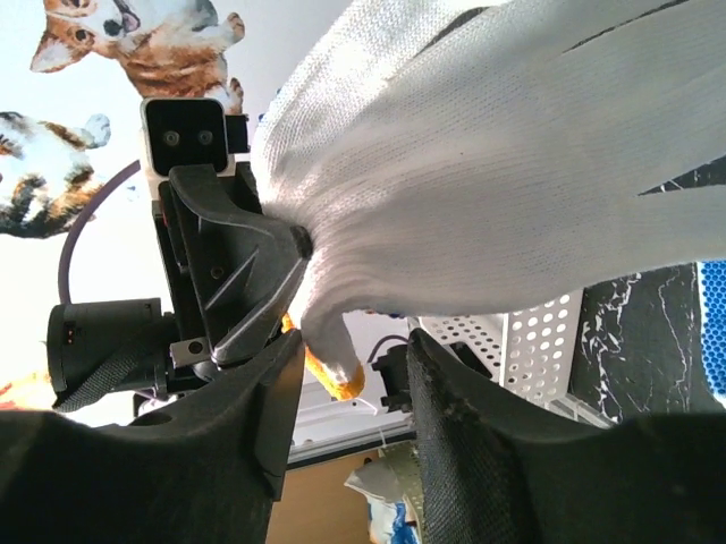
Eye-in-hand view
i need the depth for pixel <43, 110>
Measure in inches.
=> Around 28.6 inches
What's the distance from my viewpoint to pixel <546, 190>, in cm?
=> Around 12.9 centimeters
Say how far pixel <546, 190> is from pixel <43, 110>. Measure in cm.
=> Around 87.1 centimeters
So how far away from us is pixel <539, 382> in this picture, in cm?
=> Around 42.6 centimeters
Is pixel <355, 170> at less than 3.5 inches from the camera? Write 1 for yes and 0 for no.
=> 0
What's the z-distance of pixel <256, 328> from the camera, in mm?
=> Around 169 millimeters
